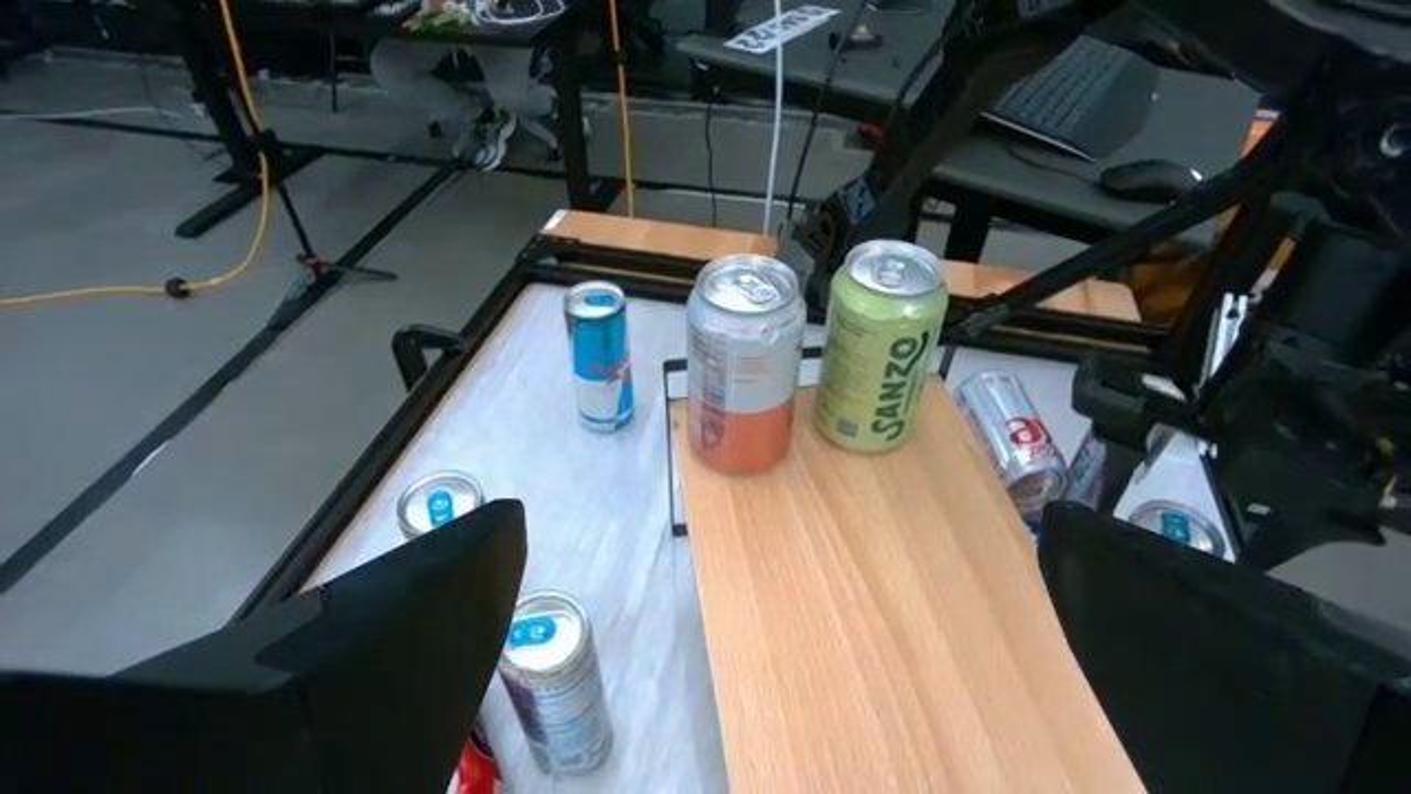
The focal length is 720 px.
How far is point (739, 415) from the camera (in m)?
0.404
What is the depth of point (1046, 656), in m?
0.358
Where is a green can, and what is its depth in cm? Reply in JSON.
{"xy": [885, 349], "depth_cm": 39.4}
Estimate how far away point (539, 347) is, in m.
0.765
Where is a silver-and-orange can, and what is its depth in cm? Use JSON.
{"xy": [741, 362], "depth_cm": 37.7}
